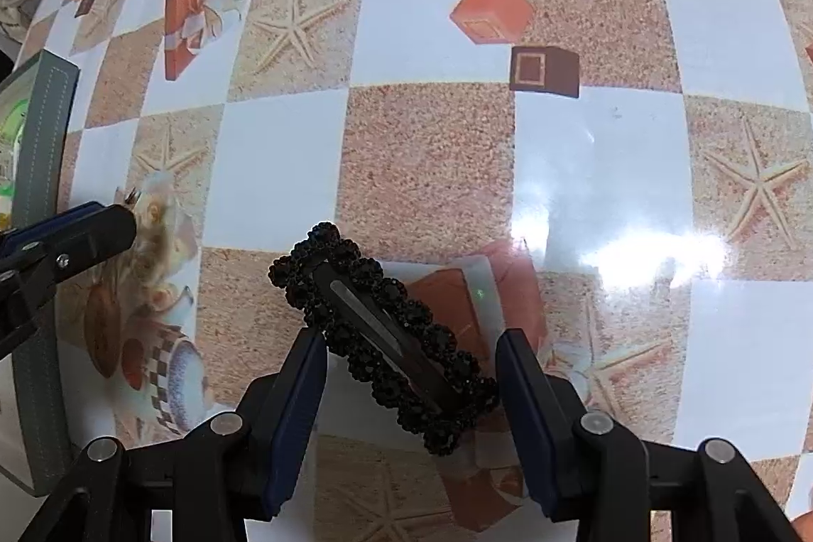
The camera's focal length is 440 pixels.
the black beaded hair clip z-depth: 4.8 in.
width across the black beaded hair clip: 1.1 in.
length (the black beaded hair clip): 3.0 in.
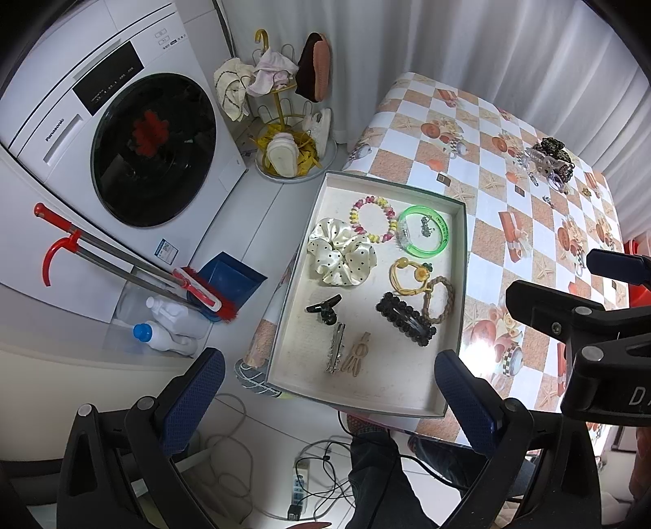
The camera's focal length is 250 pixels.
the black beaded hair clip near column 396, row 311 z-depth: 11.7 in.
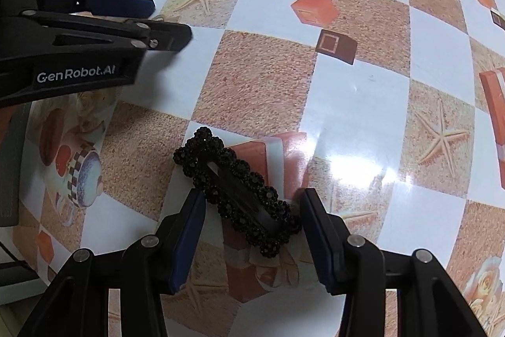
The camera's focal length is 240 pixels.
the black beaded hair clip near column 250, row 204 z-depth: 4.7 in.
